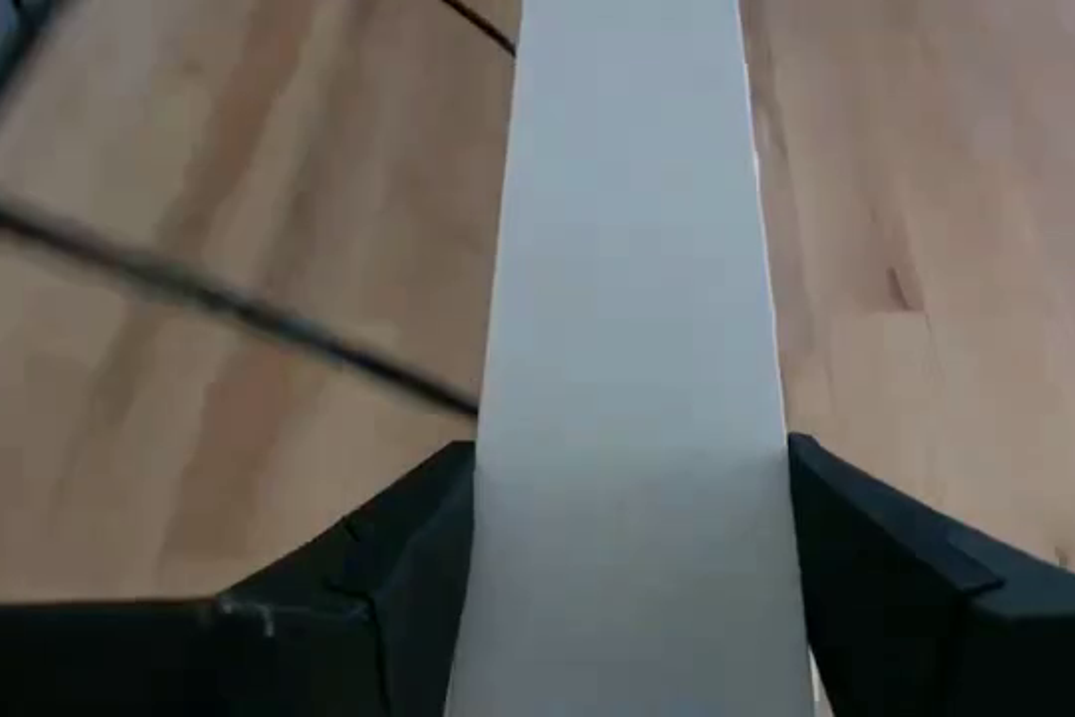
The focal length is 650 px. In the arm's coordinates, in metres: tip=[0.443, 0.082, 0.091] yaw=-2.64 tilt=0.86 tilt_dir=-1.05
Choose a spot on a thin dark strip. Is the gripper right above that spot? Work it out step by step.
Thin dark strip: pixel (156, 275)
Going straight down, the gripper lands at: (629, 470)
Error right in the picture ≈ -0.173 m
Error up in the picture ≈ 0.113 m
Picture right, in the arm's axes = (cos(yaw), sin(yaw)) = (cos(-2.64), sin(-2.64)) = (-0.877, -0.481)
Picture up, in the arm's axes = (-sin(yaw), cos(yaw)) = (0.481, -0.877)
Move = error right × picture right + error up × picture up = -0.173 × (-0.877, -0.481) + 0.113 × (0.481, -0.877) = (0.206, -0.016) m
Goal = tip + move = (0.443, 0.082) + (0.206, -0.016) = (0.649, 0.066) m
Distance to move = √(0.206² + (-0.016)²) = 0.207 m
Lined up (within 0.02 m)? 0.207 ≥ 0.02, so no
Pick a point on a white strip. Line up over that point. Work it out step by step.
White strip: pixel (634, 618)
Going straight down, the gripper lands at: (629, 470)
Error right in the picture ≈ -0.001 m
Error up in the picture ≈ -0.025 m
Picture right, in the arm's axes = (cos(yaw), sin(yaw)) = (cos(-2.64), sin(-2.64)) = (-0.877, -0.481)
Picture up, in the arm's axes = (-sin(yaw), cos(yaw)) = (0.481, -0.877)
Move = error right × picture right + error up × picture up = -0.001 × (-0.877, -0.481) + (-0.025) × (0.481, -0.877) = (-0.011, 0.022) m
Goal = tip + move = (0.443, 0.082) + (-0.011, 0.022) = (0.432, 0.104) m
Distance to move = √((-0.011)² + 0.022²) = 0.025 m
Lined up before moving (within 0.02 m)? 0.025 ≥ 0.02, so no
